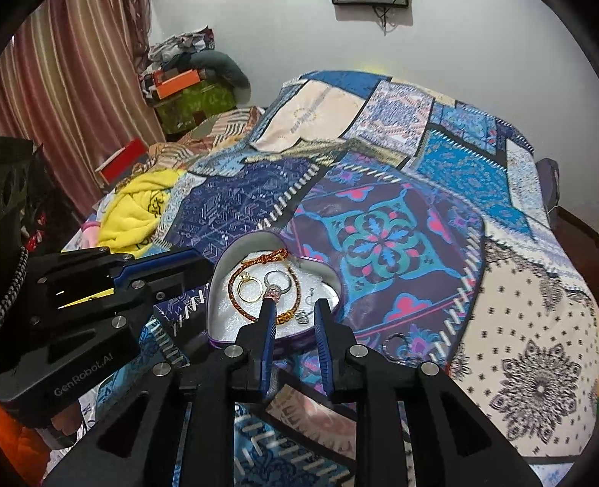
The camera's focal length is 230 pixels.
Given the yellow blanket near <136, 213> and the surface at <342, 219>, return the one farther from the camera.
The yellow blanket near <136, 213>.

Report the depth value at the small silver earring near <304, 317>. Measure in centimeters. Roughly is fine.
15 cm.

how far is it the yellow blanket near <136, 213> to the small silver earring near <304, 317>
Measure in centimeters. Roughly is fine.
43 cm.

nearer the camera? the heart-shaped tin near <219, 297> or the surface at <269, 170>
The heart-shaped tin near <219, 297>.

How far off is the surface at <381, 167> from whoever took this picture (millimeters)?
268 mm.

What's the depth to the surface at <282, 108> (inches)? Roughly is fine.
19 in.

